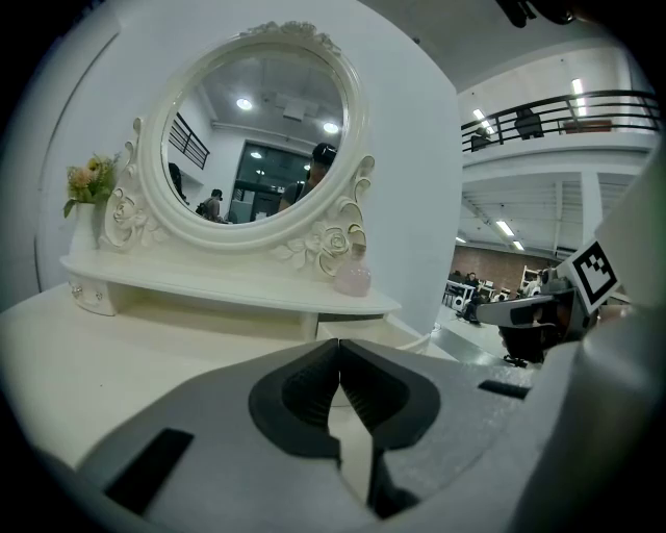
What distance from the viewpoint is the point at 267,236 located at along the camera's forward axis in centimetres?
29.5

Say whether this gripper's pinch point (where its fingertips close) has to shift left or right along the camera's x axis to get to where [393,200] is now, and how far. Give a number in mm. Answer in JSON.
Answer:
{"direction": "right", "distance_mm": 169}

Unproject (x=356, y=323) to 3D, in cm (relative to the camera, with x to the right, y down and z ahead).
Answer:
(4.0, 10.7, 27.4)

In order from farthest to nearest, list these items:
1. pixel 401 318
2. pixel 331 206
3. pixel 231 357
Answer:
pixel 401 318
pixel 331 206
pixel 231 357

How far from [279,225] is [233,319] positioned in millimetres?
213

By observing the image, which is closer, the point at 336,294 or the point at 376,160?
the point at 336,294

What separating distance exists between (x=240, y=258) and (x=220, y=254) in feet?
0.145

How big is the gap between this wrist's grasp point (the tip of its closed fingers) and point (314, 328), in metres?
0.170

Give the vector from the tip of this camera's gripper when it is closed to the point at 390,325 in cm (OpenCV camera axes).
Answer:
(10.0, 6.3, 17.1)

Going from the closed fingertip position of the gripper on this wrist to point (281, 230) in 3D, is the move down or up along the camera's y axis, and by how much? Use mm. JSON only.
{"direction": "up", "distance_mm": 122}

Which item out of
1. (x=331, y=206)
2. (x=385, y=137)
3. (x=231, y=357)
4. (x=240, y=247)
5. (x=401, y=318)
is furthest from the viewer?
(x=401, y=318)

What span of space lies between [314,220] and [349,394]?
12.15 inches

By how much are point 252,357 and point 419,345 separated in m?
0.247

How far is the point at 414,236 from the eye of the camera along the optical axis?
0.487 metres

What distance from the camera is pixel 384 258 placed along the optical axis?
0.457m

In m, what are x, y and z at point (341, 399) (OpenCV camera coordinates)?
(0.009, 0.161, 0.154)

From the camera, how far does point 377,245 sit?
1.442ft

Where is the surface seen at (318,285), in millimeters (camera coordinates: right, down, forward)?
(-33, 45, 331)

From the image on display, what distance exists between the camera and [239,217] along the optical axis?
29.9cm

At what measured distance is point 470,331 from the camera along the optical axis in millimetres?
2164

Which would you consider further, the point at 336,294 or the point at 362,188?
the point at 362,188

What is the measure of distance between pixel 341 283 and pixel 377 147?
15.65 inches

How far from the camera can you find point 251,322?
28.9cm

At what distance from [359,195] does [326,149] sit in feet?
0.452

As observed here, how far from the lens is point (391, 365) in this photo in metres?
0.063

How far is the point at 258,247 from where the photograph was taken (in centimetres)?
30.0

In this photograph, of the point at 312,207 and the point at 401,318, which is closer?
the point at 312,207
